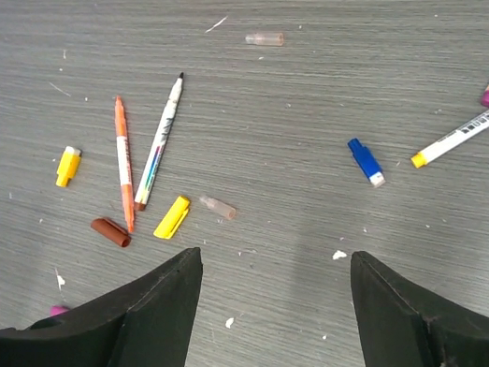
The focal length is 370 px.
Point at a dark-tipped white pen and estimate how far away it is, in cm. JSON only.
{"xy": [161, 144], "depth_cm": 33.8}
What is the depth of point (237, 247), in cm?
30.9
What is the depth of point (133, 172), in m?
0.35
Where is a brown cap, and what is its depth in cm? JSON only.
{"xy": [110, 232], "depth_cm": 33.9}
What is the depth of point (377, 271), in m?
0.12
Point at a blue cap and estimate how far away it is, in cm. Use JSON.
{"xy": [365, 162], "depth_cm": 27.1}
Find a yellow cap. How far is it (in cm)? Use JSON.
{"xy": [171, 218], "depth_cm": 32.1}
